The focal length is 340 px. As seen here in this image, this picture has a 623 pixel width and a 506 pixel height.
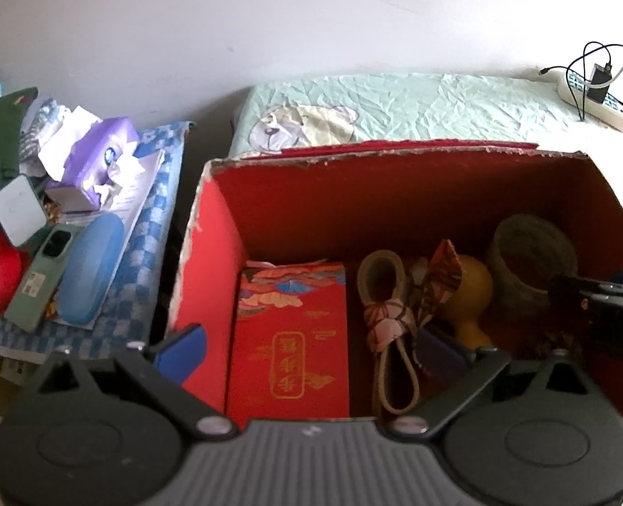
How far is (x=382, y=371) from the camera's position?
0.691 ft

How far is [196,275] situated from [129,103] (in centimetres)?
57.6

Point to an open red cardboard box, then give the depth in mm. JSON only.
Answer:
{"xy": [349, 200], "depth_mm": 243}

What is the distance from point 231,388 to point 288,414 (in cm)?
4.4

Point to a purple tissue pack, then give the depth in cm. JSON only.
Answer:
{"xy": [97, 159], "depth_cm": 40.4}

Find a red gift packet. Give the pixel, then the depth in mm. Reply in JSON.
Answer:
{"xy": [293, 334], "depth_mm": 231}

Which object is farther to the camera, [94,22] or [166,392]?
[94,22]

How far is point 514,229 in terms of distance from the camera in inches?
10.25

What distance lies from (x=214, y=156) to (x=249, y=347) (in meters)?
0.553

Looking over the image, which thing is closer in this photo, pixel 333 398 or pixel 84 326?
pixel 333 398

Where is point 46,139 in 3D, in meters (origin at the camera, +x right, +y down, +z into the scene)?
(-0.441, -0.184, 0.399)

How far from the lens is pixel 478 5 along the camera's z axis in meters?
0.405

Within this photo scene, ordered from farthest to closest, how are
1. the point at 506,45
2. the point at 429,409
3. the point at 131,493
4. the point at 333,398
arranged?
1. the point at 506,45
2. the point at 333,398
3. the point at 429,409
4. the point at 131,493

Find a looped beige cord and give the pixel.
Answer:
[387,307]

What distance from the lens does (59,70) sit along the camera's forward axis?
0.456 m

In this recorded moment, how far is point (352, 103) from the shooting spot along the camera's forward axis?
0.478 metres

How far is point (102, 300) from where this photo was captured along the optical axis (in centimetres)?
32.6

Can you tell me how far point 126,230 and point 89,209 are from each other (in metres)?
0.102

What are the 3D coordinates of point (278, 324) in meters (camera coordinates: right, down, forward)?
(-0.024, 0.052, 0.237)

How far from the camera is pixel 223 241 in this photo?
0.238m

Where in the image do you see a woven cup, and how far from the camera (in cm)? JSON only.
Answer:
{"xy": [533, 258], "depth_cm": 26.9}

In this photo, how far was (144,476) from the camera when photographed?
4.3 cm
